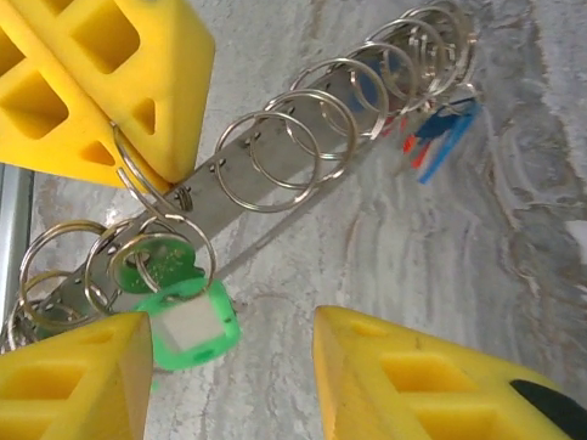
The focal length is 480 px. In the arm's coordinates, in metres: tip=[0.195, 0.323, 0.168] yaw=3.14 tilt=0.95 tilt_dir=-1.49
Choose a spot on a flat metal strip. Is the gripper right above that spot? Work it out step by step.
Flat metal strip: pixel (250, 195)
Spot straight below the gripper: (243, 344)
Error right in the image ≈ 0.005 m
Error up in the image ≈ 0.028 m
Image right, in the arm's axes = (cos(yaw), sin(yaw)) = (cos(3.14), sin(3.14)) = (-1.000, 0.002)
Image up, in the arm's axes = (-sin(yaw), cos(yaw)) = (-0.002, -1.000)
Move = error right × image right + error up × image up = 0.005 × (-1.000, 0.002) + 0.028 × (-0.002, -1.000) = (-0.005, -0.028) m
New position = tip + move = (0.195, 0.323) + (-0.005, -0.028) = (0.190, 0.295) m
Length of the move = √((-0.005)² + (-0.028)²) = 0.028 m
Lined up (within 0.02 m)? 0.028 ≥ 0.02, so no
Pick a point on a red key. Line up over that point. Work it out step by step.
Red key: pixel (407, 145)
Spot straight below the gripper: (243, 344)
Error right in the image ≈ 0.082 m
Error up in the image ≈ 0.113 m
Image right, in the arm's axes = (cos(yaw), sin(yaw)) = (cos(3.14), sin(3.14)) = (-1.000, 0.002)
Image up, in the arm's axes = (-sin(yaw), cos(yaw)) = (-0.002, -1.000)
Move = error right × image right + error up × image up = 0.082 × (-1.000, 0.002) + 0.113 × (-0.002, -1.000) = (-0.082, -0.113) m
New position = tip + move = (0.195, 0.323) + (-0.082, -0.113) = (0.113, 0.210) m
Length of the move = √((-0.082)² + (-0.113)²) = 0.140 m
Lined up already (within 0.02 m)? 0.140 ≥ 0.02, so no
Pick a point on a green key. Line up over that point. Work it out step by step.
Green key: pixel (187, 328)
Spot straight below the gripper: (243, 344)
Error right in the image ≈ -0.012 m
Error up in the image ≈ 0.003 m
Image right, in the arm's axes = (cos(yaw), sin(yaw)) = (cos(3.14), sin(3.14)) = (-1.000, 0.002)
Image up, in the arm's axes = (-sin(yaw), cos(yaw)) = (-0.002, -1.000)
Move = error right × image right + error up × image up = -0.012 × (-1.000, 0.002) + 0.003 × (-0.002, -1.000) = (0.012, -0.003) m
New position = tip + move = (0.195, 0.323) + (0.012, -0.003) = (0.207, 0.320) m
Length of the move = √(0.012² + (-0.003)²) = 0.012 m
Lined up already (within 0.02 m)? 0.012 < 0.02, so yes
